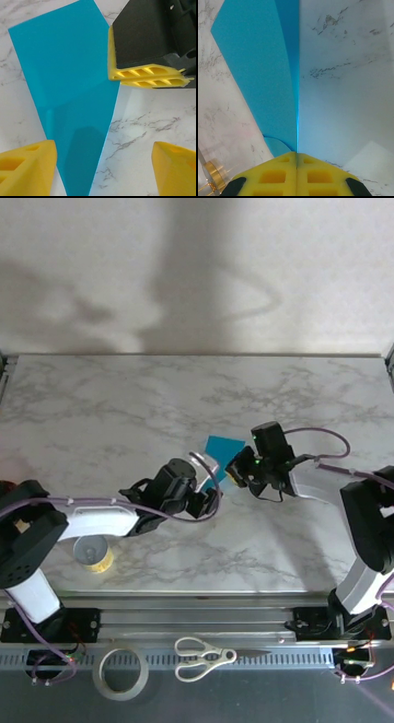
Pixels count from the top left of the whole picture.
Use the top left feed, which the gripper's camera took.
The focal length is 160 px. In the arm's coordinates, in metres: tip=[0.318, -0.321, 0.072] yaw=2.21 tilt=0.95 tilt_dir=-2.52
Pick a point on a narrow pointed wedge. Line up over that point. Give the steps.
Narrow pointed wedge: at (70, 96)
Where the gripper would land: (102, 158)
Gap right in the image ≈ -0.030 m
Gap up in the image ≈ 0.050 m
Image right, in the arm's axes = (cos(yaw), sin(yaw)) = (cos(2.21), sin(2.21)) = (-0.597, 0.803)
Image up, in the arm's axes = (-sin(yaw), cos(yaw)) = (-0.803, -0.597)
Move = gap right · image right + gap up · image up = -0.030 · (-0.597, 0.803) + 0.050 · (-0.803, -0.597) = (-0.022, -0.054) m
Target = tip + move = (0.318, -0.321) + (-0.022, -0.054) = (0.296, -0.375) m
Distance to move = √((-0.022)² + (-0.054)²) = 0.058 m
Lined up already (within 0.02 m)? 0.058 ≥ 0.02, so no
